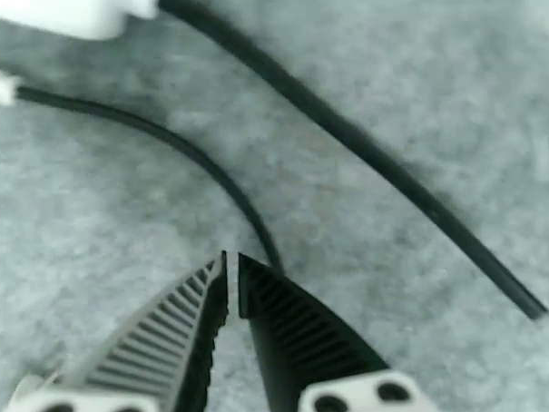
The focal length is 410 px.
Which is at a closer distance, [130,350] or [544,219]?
[130,350]

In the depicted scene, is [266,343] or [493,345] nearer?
[266,343]

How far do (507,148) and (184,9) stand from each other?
8.2cm

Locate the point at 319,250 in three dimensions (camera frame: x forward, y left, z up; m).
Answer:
(0.115, -0.013, -0.013)

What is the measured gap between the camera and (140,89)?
95 millimetres

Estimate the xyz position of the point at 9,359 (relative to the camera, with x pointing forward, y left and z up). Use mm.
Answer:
(135, 87, -51)

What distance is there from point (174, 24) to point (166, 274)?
0.07 meters

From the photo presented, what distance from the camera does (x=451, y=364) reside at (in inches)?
5.33

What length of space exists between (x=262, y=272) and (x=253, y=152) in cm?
3.1

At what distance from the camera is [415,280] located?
0.12 meters

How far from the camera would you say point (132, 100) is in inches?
3.80

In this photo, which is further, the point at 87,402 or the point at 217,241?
the point at 217,241

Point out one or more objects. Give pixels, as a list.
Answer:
- thick cable (377, 159)
- thin cable (196, 159)

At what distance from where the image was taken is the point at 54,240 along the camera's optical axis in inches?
4.48

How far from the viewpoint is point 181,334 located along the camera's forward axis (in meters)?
0.09

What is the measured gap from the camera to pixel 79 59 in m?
0.09

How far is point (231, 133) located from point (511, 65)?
0.07m

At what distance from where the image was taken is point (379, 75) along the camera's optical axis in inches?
3.66
